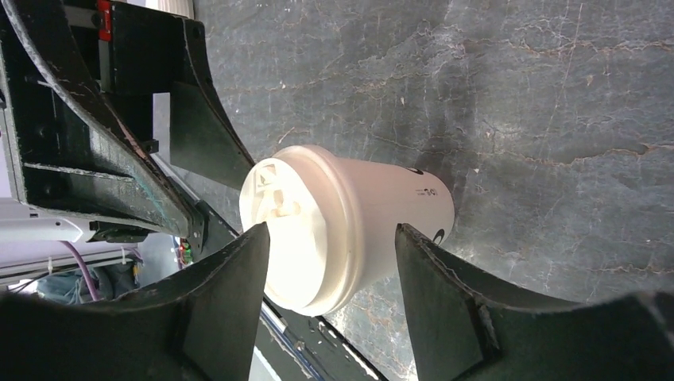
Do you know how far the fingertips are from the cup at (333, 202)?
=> 1.3 centimeters
